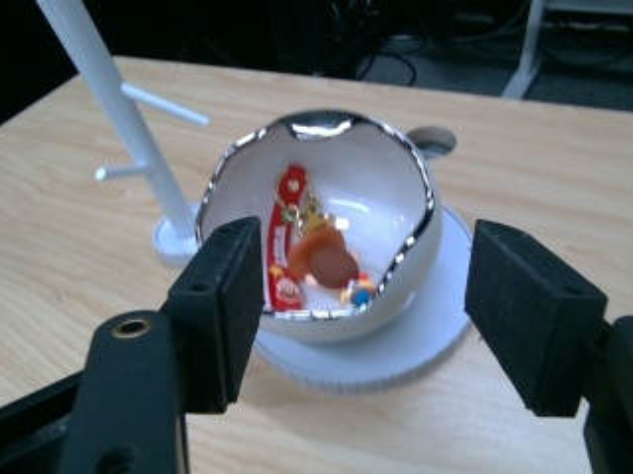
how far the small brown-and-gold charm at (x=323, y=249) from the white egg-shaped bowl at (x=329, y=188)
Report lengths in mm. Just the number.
58
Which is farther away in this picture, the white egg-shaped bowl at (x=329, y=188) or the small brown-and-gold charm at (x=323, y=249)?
white egg-shaped bowl
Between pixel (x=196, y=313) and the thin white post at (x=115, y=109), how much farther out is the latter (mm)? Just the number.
192
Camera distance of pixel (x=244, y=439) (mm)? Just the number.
245
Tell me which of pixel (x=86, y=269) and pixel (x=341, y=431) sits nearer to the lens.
pixel (x=341, y=431)
